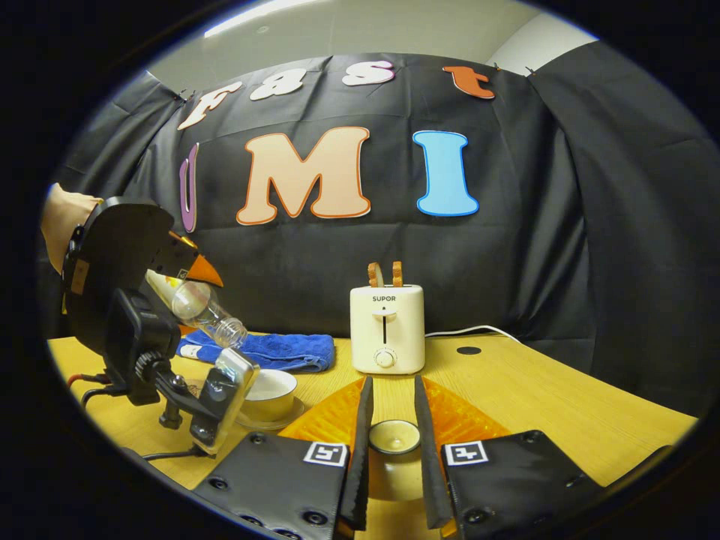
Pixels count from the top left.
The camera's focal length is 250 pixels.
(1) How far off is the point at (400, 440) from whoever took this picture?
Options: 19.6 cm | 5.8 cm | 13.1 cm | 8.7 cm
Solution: 8.7 cm
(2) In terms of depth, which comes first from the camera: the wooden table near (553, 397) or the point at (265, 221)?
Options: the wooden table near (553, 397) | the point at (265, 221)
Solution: the wooden table near (553, 397)
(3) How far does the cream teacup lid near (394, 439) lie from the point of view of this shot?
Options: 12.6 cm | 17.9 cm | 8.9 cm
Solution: 8.9 cm
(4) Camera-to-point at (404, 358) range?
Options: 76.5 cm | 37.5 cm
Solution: 37.5 cm
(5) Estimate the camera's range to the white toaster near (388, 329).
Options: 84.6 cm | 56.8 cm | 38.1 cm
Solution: 38.1 cm
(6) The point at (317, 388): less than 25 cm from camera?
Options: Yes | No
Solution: No
